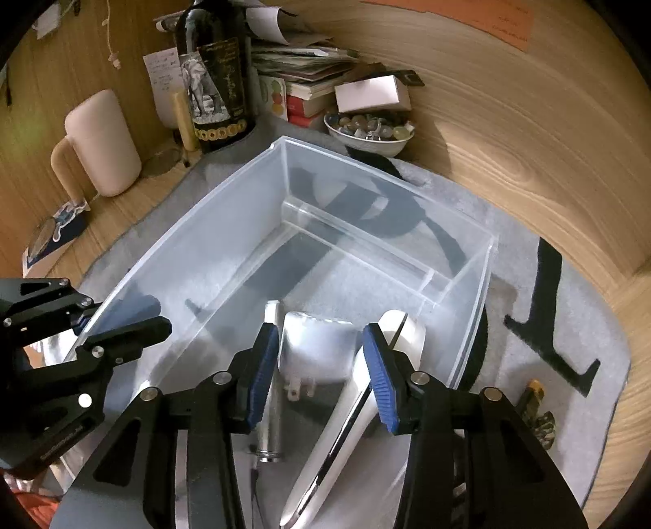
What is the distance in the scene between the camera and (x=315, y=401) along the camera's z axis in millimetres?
146

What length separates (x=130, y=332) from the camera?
10.3 centimetres

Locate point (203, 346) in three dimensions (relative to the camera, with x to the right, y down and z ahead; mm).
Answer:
(-82, 54, 161)

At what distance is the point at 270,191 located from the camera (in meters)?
0.186

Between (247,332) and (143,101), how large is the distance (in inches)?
15.39

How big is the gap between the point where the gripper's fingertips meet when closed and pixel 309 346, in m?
0.008

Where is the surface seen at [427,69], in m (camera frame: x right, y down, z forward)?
(0.132, -0.244, 0.210)

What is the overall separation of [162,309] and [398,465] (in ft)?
0.604

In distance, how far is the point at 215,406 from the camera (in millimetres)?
64

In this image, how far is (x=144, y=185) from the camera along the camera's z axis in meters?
0.279

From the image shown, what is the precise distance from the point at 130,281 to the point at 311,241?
0.472 ft

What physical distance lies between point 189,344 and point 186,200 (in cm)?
16.1

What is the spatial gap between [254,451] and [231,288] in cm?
12.0

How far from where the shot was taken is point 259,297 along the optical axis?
183 mm

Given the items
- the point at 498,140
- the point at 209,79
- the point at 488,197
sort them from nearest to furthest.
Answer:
the point at 209,79, the point at 498,140, the point at 488,197

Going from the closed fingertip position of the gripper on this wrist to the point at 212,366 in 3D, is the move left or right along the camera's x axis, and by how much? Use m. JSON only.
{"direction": "left", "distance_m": 0.074}

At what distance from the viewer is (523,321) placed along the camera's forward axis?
0.564 feet

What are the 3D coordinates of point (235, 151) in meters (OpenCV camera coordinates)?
(-0.093, -0.134, 0.249)

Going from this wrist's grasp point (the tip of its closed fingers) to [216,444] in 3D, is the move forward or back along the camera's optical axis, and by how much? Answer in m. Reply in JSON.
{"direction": "back", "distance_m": 0.079}

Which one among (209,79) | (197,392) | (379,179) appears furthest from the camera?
(209,79)

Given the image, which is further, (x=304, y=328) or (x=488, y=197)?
(x=488, y=197)

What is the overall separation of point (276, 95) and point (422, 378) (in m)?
0.306

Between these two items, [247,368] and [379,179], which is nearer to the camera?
[247,368]

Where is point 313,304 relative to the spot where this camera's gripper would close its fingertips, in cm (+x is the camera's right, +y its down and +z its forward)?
(-0.5, -1.2, 5.2)

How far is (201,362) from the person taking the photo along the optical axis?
15.5 centimetres

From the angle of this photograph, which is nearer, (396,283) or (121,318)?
(121,318)

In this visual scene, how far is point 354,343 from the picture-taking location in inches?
5.11
